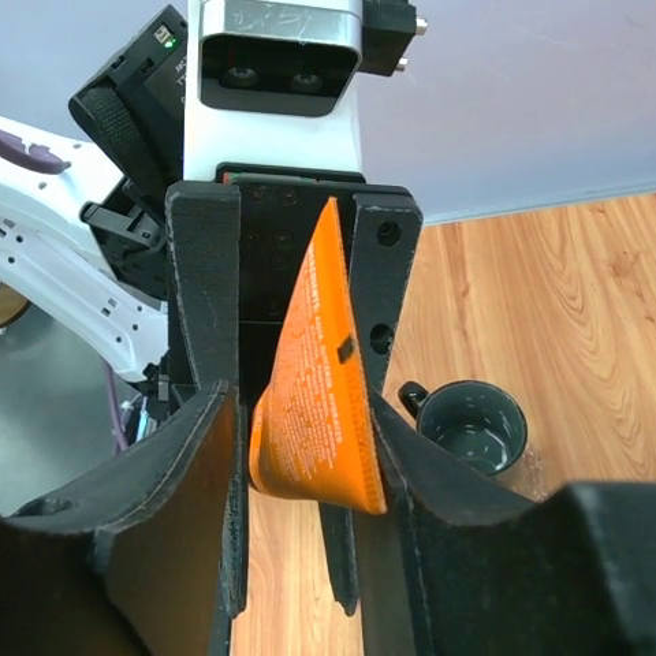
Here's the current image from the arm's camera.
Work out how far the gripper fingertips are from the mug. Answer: 45 cm from the fingertips.
